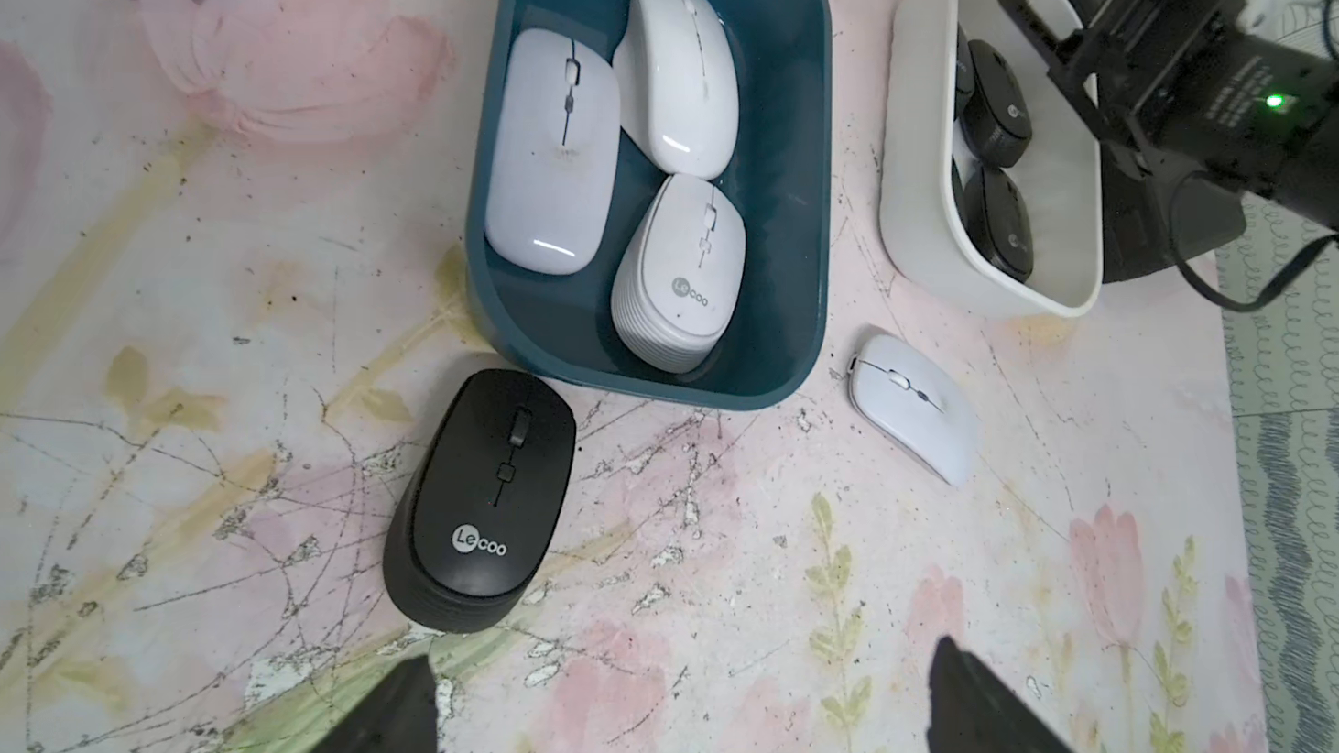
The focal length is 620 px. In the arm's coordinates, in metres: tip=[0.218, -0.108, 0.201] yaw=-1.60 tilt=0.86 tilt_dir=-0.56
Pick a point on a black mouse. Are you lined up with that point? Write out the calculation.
Black mouse: at (470, 535)
Where the gripper would land if lowered straight down: (469, 588)
Error right in the picture ≈ -0.001 m
Error up in the picture ≈ 0.018 m
Picture right, in the arm's axes = (cos(yaw), sin(yaw)) = (cos(-1.60), sin(-1.60)) = (-0.029, -1.000)
Picture up, in the arm's axes = (-sin(yaw), cos(yaw)) = (1.000, -0.029)
Move = error right × picture right + error up × picture up = -0.001 × (-0.029, -1.000) + 0.018 × (1.000, -0.029) = (0.018, 0.000) m
Goal = tip + move = (0.218, -0.108) + (0.018, 0.000) = (0.236, -0.108) m
Length of the move = √(0.018² + 0.000²) = 0.018 m
Lined up (within 0.02 m)? 0.018 < 0.02, so yes
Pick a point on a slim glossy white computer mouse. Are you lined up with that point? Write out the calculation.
Slim glossy white computer mouse: at (909, 398)
Where the gripper would land if lowered straight down: (469, 588)
Error right in the picture ≈ 0.250 m
Error up in the picture ≈ 0.087 m
Picture right, in the arm's axes = (cos(yaw), sin(yaw)) = (cos(-1.60), sin(-1.60)) = (-0.029, -1.000)
Picture up, in the arm's axes = (-sin(yaw), cos(yaw)) = (1.000, -0.029)
Move = error right × picture right + error up × picture up = 0.250 × (-0.029, -1.000) + 0.087 × (1.000, -0.029) = (0.080, -0.253) m
Goal = tip + move = (0.218, -0.108) + (0.080, -0.253) = (0.298, -0.361) m
Length of the move = √(0.080² + (-0.253)²) = 0.265 m
Lined up (within 0.02 m)? 0.265 ≥ 0.02, so no
